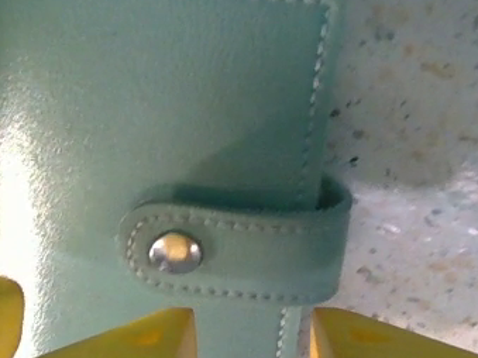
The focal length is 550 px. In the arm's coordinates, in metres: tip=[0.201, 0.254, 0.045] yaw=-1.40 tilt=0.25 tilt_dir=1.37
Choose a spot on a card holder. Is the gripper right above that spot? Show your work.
Card holder: pixel (150, 86)
Where the gripper would land: (272, 273)
Gap right in the picture ≈ -0.023 m
Gap up in the picture ≈ 0.037 m
Picture right, in the arm's axes = (cos(yaw), sin(yaw)) = (cos(-1.40), sin(-1.40)) = (0.170, -0.985)
Picture up, in the arm's axes = (-sin(yaw), cos(yaw)) = (0.985, 0.170)
Move = gap right × picture right + gap up × picture up = -0.023 × (0.170, -0.985) + 0.037 × (0.985, 0.170) = (0.033, 0.029) m
Target = tip + move = (0.201, 0.254) + (0.033, 0.029) = (0.234, 0.283) m
Length of the move = √(0.033² + 0.029²) = 0.044 m
Lined up (within 0.02 m)? 0.044 ≥ 0.02, so no
